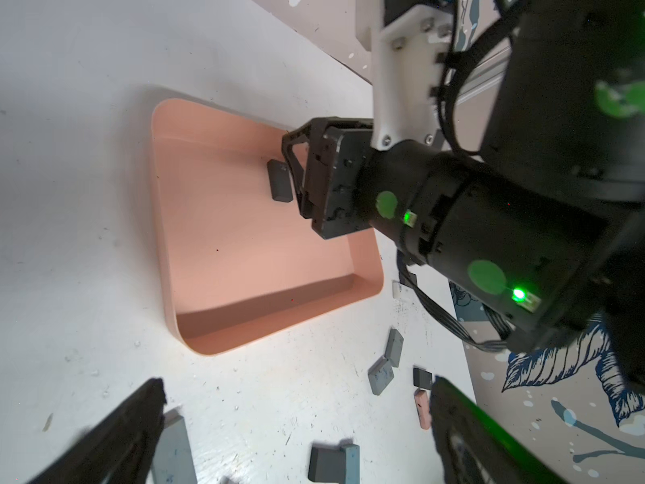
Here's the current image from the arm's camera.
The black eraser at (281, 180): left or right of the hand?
left
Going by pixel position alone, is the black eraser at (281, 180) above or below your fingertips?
Above
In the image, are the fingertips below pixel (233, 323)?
Yes
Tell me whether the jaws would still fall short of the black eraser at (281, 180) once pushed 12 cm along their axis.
Yes
